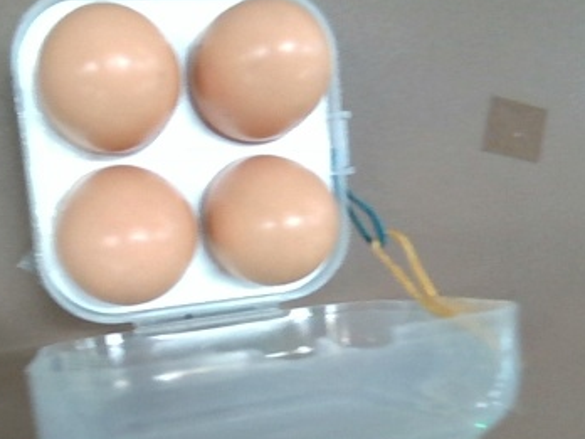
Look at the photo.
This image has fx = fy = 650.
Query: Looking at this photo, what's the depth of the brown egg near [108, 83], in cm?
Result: roughly 17.5 centimeters
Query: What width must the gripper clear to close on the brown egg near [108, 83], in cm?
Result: roughly 4.0 centimeters
